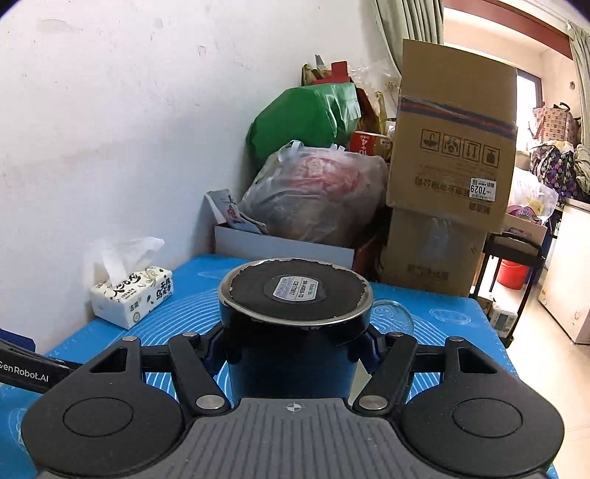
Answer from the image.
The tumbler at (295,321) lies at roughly 9.1 cm from the camera.
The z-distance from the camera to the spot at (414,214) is 56.8 cm.
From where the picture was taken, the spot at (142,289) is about 37.0 cm away.
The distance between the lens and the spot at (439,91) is 39.4 cm.
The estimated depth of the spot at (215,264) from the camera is 60.7 cm.
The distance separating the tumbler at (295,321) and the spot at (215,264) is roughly 54.8 cm.
